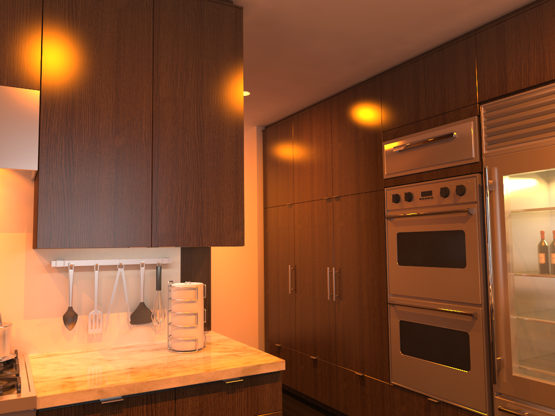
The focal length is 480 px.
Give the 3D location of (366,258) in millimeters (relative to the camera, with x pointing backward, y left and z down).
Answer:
(-3445, -639, 363)

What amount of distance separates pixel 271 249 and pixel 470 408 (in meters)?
2.43

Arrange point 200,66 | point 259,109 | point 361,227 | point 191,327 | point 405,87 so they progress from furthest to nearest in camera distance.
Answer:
1. point 259,109
2. point 361,227
3. point 405,87
4. point 200,66
5. point 191,327

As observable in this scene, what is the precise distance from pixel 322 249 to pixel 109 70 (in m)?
2.36

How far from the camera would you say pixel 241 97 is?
2.33m

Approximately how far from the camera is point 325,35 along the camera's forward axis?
9.19ft

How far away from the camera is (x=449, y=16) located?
258 cm

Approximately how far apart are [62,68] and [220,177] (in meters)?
0.80

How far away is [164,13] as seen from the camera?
2172 millimetres

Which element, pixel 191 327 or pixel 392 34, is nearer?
pixel 191 327

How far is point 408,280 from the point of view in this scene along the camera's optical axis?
10.1ft

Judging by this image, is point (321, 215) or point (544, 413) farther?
point (321, 215)

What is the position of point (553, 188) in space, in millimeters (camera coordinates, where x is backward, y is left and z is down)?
(-2280, -1310, -91)

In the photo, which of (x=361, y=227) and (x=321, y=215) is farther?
(x=321, y=215)

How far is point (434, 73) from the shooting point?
2941mm

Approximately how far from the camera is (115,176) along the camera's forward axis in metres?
2.01

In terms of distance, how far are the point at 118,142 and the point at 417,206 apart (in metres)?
1.86

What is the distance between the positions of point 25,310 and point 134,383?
0.77 meters

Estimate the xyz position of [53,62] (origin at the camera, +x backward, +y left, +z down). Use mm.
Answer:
(-1928, 899, -586)

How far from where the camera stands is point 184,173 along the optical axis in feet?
7.10

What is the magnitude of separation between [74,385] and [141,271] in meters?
0.75

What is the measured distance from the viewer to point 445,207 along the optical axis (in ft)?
9.27

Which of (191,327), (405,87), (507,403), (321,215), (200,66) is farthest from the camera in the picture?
(321,215)
